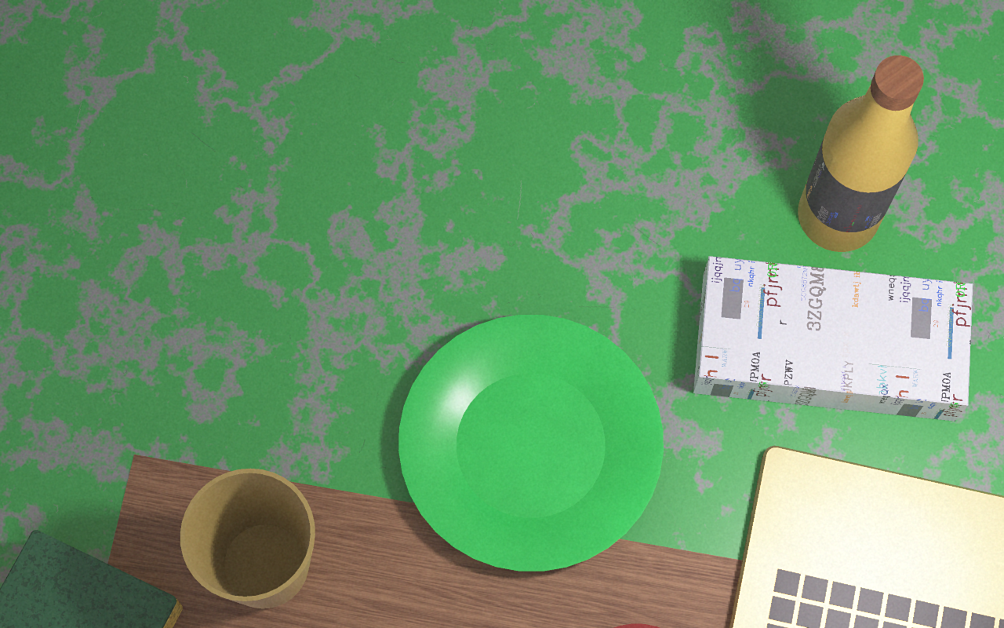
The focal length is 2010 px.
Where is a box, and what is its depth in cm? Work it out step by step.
Location: (834, 338)
Edge pixels: (698, 324), (969, 352)
Apparent size = sqrt((969 - 698)^2 + (352 - 324)^2) = 272 px
True size: about 18.7 cm
Depth = focal length * true size / apparent size = 2010 * 18.7 / 272 = 138.2 cm
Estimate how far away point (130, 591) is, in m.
1.338
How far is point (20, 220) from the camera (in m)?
1.457
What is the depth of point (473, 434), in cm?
140.3
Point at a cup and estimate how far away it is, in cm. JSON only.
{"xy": [249, 538], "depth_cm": 137.9}
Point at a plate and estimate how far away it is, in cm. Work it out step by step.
Location: (531, 443)
Edge pixels: (398, 443), (663, 443)
Apparent size = 663 - 398 = 265 px
True size: about 18.3 cm
Depth = focal length * true size / apparent size = 2010 * 18.3 / 265 = 138.8 cm
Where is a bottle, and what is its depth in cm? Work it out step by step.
Location: (863, 159)
Edge pixels: (826, 133), (906, 172)
Apparent size = sqrt((906 - 826)^2 + (172 - 133)^2) = 89 px
True size: about 5.8 cm
Depth = focal length * true size / apparent size = 2010 * 5.8 / 89 = 131.0 cm
